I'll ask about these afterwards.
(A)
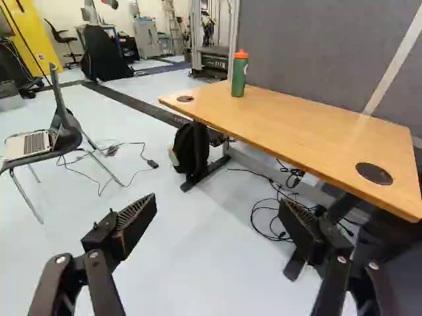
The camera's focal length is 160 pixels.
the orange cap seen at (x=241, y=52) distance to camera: 76 cm
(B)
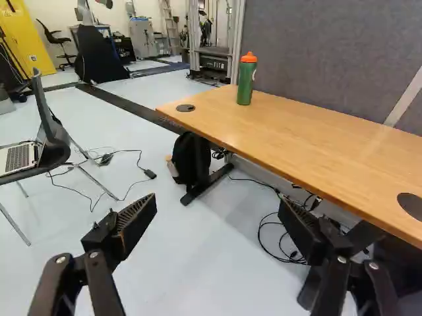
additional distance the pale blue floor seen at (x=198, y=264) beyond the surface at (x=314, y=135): 28 cm
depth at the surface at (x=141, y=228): 15 cm
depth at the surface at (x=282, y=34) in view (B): 79 cm
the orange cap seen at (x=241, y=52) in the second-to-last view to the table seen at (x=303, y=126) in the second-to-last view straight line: 47 cm
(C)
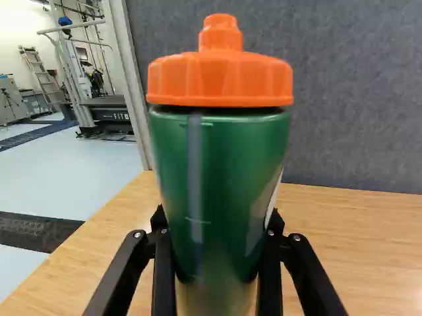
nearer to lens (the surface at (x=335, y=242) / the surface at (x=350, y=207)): The surface at (x=335, y=242)
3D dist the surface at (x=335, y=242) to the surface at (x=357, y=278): 6 cm
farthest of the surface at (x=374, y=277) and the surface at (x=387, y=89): The surface at (x=387, y=89)
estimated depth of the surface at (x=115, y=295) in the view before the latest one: 8 cm
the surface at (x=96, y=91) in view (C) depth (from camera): 475 cm
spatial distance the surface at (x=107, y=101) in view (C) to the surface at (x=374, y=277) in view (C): 297 cm
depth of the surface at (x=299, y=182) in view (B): 41 cm
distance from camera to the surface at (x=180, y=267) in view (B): 85 cm
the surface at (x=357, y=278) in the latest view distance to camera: 21 cm
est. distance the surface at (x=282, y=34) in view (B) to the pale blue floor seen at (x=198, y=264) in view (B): 130 cm
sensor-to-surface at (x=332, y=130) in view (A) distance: 62 cm
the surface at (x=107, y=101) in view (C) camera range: 229 cm
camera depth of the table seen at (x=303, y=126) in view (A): 64 cm
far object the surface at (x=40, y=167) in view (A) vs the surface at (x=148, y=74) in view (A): The surface at (x=148, y=74) in view (A)
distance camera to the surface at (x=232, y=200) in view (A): 119 cm
